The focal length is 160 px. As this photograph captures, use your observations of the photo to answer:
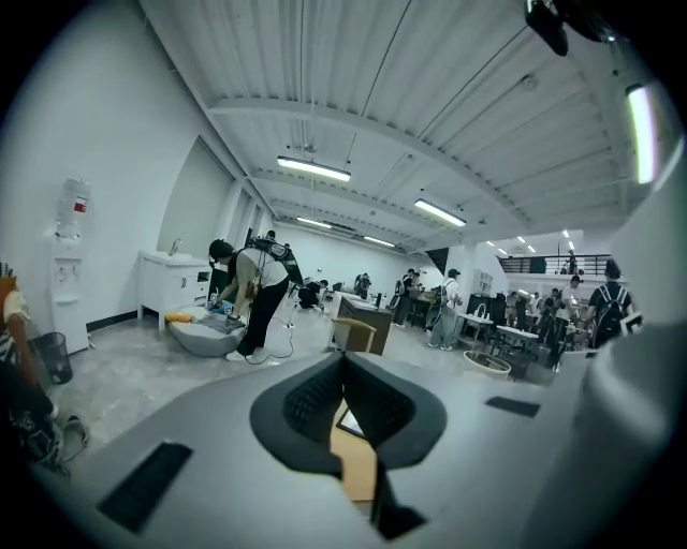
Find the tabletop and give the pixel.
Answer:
(360, 472)

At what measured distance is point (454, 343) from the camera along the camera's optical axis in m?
3.301

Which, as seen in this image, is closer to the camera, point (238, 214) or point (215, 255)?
point (215, 255)

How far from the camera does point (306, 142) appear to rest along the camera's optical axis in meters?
2.042

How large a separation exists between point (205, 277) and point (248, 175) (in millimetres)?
2351

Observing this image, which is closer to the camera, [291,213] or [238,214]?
[238,214]

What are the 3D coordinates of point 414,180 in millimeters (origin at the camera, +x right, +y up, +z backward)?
(1225, 1569, -2411)

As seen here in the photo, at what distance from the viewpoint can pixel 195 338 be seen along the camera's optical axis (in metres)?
1.112

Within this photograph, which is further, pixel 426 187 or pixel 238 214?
pixel 238 214

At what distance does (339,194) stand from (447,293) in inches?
120.07

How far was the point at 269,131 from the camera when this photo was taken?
6.060 ft

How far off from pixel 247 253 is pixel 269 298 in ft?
1.480

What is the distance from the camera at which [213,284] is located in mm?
2276

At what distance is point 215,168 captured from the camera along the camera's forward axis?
2216 mm

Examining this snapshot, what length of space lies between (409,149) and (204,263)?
3069mm

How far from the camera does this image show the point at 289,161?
6.946 feet

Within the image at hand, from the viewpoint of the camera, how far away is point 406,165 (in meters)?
2.113

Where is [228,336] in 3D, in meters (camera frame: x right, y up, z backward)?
(-1.133, -0.629, -1.356)
